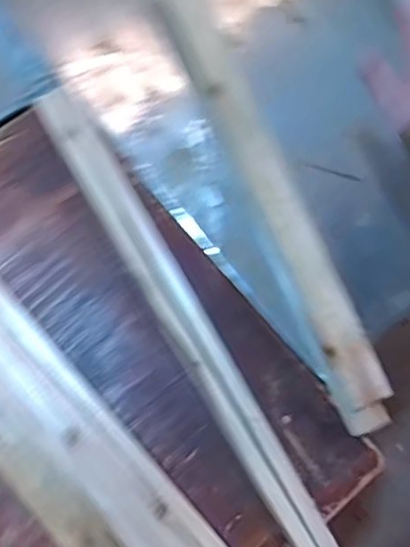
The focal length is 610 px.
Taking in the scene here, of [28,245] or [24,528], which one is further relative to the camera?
[28,245]

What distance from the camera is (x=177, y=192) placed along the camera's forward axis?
2.121 feet

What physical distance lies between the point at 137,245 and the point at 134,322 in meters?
0.08

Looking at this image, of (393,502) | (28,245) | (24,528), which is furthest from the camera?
(393,502)

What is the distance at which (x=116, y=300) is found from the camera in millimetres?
600

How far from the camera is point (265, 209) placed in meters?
0.61

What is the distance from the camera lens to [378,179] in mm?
607

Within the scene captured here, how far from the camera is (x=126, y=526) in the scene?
1.636 ft

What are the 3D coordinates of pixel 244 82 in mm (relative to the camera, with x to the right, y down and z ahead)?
(40, -197, 647)

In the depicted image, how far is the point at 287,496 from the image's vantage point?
20.42 inches

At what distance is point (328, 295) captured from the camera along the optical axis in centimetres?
59.0

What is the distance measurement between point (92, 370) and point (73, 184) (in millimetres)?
182

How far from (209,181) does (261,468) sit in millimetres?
287

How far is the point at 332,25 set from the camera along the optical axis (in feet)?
2.29

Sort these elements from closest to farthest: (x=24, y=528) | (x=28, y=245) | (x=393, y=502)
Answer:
(x=24, y=528) < (x=28, y=245) < (x=393, y=502)

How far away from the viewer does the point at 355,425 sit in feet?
1.88

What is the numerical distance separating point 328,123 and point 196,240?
0.17 metres

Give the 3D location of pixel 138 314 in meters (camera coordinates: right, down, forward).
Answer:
(-0.066, 0.041, 0.597)

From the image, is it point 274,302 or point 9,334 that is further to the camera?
point 274,302

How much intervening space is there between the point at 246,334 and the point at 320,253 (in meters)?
0.11

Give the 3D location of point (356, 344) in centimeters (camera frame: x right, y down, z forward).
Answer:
(13.8, 6.6, 56.8)
